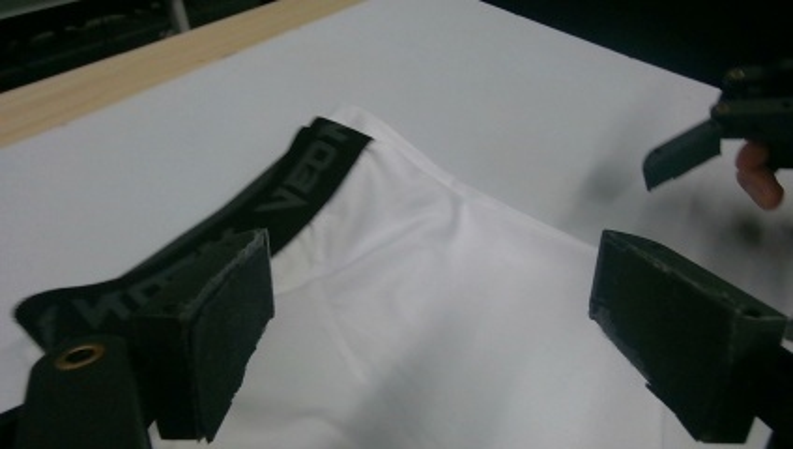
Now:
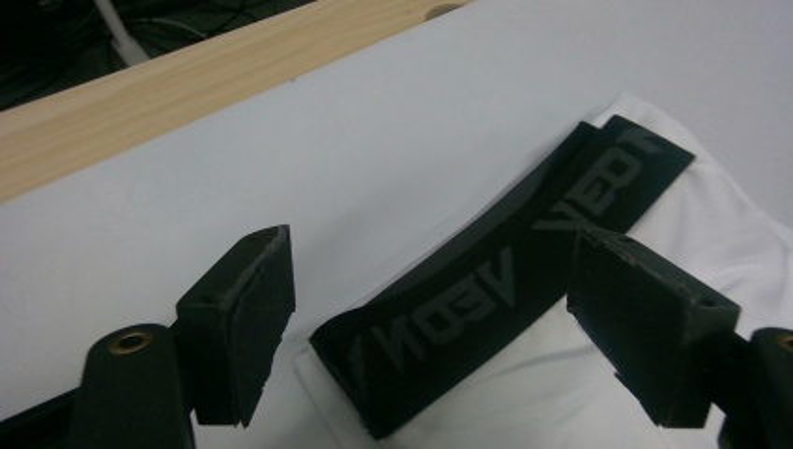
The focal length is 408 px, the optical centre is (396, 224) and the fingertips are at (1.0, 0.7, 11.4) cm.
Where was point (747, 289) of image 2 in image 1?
[423, 230]
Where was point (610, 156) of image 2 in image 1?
[315, 147]
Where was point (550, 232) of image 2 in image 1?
[269, 212]
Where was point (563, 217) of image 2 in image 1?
[280, 199]
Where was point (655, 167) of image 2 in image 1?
[344, 150]
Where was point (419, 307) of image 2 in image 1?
[137, 283]
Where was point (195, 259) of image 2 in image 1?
out of view
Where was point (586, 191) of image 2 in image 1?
[298, 177]
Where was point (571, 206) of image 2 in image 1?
[287, 190]
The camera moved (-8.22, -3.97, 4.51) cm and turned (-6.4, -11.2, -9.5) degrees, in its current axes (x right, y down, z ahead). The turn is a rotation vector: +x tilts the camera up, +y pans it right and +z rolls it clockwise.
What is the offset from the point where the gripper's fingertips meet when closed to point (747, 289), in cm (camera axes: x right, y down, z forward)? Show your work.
Same point in image 1: (423, 230)
Lens distortion: small
Corrected for the turn = (423, 230) rotated by (6.4, 11.2, 9.5) degrees = (508, 195)
Parallax in x = 508 - 747 = -239 px
Pixels from centre = 508 - 396 = 112 px
Depth = (focal length × move right - pixels from centre × move ahead) / parallax = (408 × (-8.22) - 112 × 4.51) / (-239) = (-3353.76 - 505.12) / (-239) = -3858.88 / (-239) = 16.1 cm
Right of the camera ≈ 14.0 cm
Down from the camera ≈ 2.6 cm
From the fingertips = (right, down, depth) - fingertips = (14.0, 2.6, 16.1) - (1.0, 0.7, 11.4) = (13.0, 1.9, 4.7) cm
Between the fingers? no
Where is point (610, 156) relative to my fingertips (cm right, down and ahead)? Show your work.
Same point in image 1: (315, 147)
Lens distortion: small
Corrected for the turn = (315, 147) rotated by (6.4, 11.2, 9.5) degrees = (412, 94)
Parallax in x = 412 - 610 = -198 px
Pixels from centre = 412 - 396 = 16 px
Depth = (focal length × move right - pixels from centre × move ahead) / parallax = (408 × (-8.22) - 16 × 4.51) / (-198) = (-3353.76 - 72.16) / (-198) = -3425.92 / (-198) = 17.3 cm
Right of the camera = (x - centre x) × depth / focal length = (610 - 396) × 17.3 / 408 = 9.1 cm
Down from the camera = (y - centre y) × depth / focal length = (156 - 224) × 17.3 / 408 = -2.9 cm
From the fingertips = (right, down, depth) - fingertips = (9.1, -2.9, 17.3) - (1.0, 0.7, 11.4) = (8.1, -3.6, 5.9) cm
Between the fingers? no
